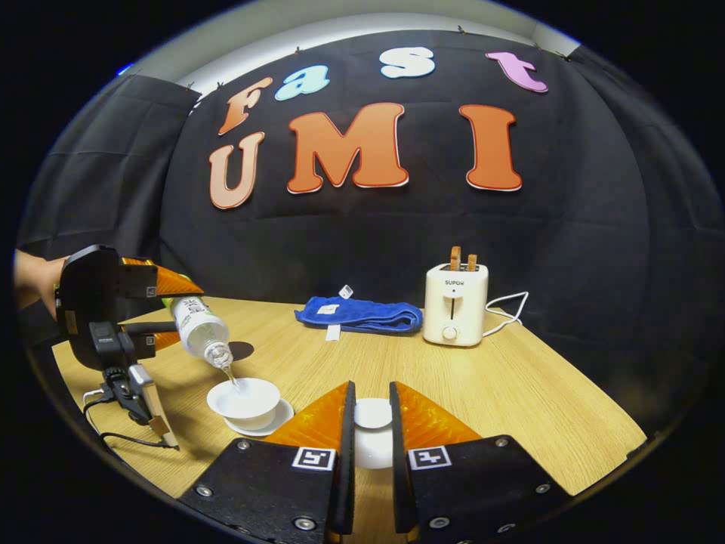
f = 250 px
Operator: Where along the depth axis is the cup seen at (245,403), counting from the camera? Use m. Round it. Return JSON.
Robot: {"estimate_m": 0.19}
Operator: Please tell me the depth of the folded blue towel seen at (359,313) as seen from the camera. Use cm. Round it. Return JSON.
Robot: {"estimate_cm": 58}
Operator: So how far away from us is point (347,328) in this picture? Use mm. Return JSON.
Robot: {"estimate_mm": 548}
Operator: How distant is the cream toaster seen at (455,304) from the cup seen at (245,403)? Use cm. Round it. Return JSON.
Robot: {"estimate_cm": 37}
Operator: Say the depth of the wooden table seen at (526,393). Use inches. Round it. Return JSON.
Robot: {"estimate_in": 9}
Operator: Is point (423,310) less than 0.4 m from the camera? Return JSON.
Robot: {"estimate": false}
